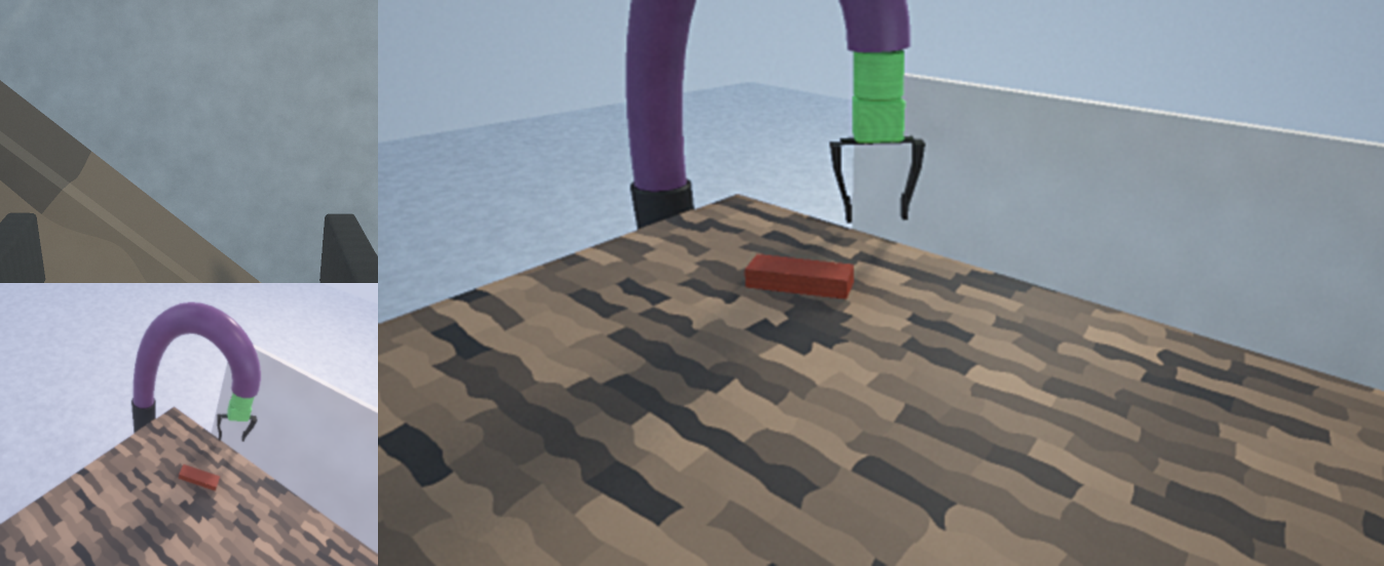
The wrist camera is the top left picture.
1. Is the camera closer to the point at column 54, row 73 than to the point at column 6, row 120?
no
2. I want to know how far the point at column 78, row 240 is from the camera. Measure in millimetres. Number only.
136
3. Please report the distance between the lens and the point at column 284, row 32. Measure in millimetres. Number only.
939
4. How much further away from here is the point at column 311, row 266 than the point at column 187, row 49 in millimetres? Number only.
169
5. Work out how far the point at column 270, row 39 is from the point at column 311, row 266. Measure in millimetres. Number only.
574
